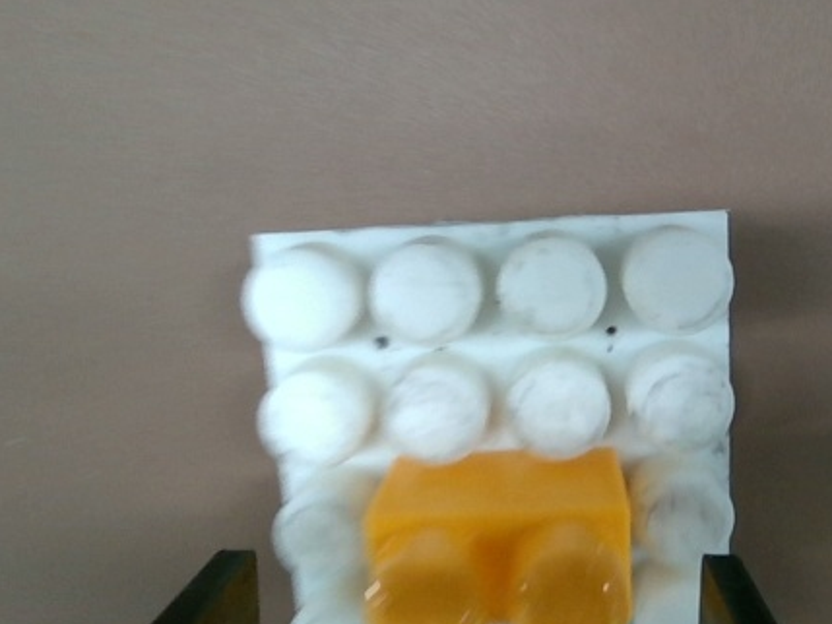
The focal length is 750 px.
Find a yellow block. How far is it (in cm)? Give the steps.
Location: (512, 535)
Endpoints: (370, 565), (628, 549)
Size in the image = √((628 - 370)² + (565 - 549)²) = 258 px
True size ≈ 6.1 cm
Depth = focal length × true size / size in the image = 750 × 6.1 / 258 = 17.7 cm
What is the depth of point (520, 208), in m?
0.207
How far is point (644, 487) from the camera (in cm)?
20.3
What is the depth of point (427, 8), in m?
0.196
